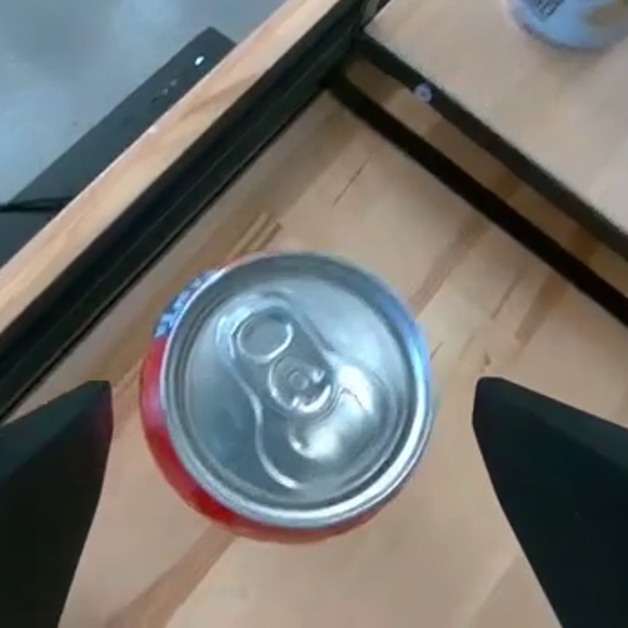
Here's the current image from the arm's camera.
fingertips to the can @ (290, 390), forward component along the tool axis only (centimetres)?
About 0.5 cm.
